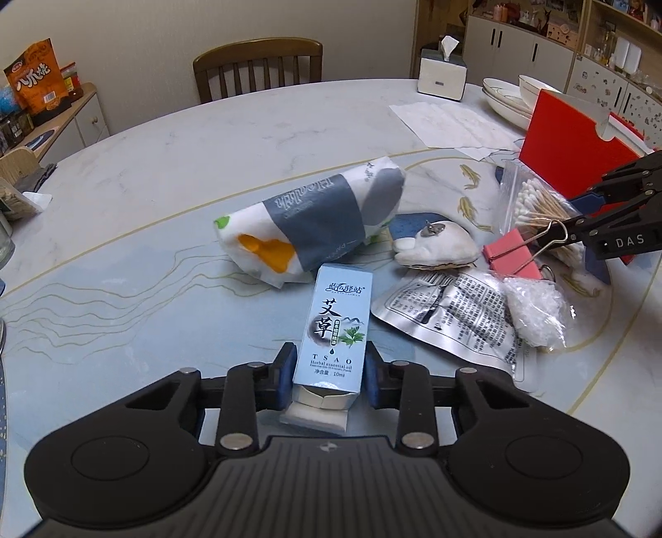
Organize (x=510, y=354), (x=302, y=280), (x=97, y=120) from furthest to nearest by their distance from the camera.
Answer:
(x=97, y=120)
(x=302, y=280)
(x=510, y=354)

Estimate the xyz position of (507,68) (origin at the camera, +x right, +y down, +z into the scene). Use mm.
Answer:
(1339, -1540, 1619)

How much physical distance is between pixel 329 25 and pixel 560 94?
980mm

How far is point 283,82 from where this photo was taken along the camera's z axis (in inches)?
38.27

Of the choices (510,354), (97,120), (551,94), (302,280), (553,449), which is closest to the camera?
(553,449)

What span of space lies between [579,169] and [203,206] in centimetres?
40.8

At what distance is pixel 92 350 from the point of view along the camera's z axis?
0.546 ft

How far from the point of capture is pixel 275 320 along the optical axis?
188 mm

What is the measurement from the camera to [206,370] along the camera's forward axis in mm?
165

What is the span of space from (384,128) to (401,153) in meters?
0.072

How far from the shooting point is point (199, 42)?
2.499 ft

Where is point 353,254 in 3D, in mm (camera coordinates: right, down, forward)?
(19, -16, 223)

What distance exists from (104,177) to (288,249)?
31.8 centimetres

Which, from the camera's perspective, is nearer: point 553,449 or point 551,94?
point 553,449

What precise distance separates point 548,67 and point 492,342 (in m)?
2.312

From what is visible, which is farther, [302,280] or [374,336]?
[302,280]

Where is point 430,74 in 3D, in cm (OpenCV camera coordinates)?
(18.6, -36.0, 44.7)

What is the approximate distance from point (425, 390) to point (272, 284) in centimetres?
13.2

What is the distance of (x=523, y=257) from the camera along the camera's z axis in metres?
0.191

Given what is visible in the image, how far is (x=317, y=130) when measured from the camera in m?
0.355

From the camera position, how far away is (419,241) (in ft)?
0.655

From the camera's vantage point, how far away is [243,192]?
10.69 inches

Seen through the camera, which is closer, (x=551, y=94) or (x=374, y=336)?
(x=374, y=336)
